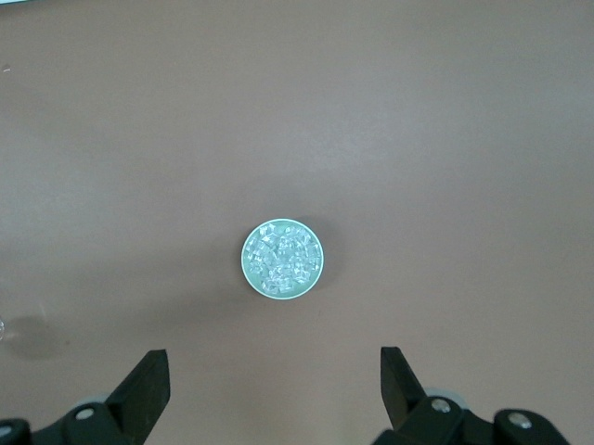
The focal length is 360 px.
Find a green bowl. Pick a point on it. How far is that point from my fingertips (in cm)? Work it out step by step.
Where the fingertips would meet: at (275, 354), depth ≈ 16.4 cm
Green bowl: at (300, 286), depth ≈ 60.1 cm
Forward = object depth − fingertip depth = 60.1 − 16.4 = 43.7 cm
Right of the fingertips ≈ 1.3 cm
Down from the fingertips ≈ 4.6 cm
Distance = √(forward² + right² + down²) = √(43.7² + 1.3² + 4.6²) = 44.0 cm
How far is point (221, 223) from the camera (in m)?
0.631
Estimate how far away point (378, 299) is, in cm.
65.1
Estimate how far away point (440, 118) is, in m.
0.620
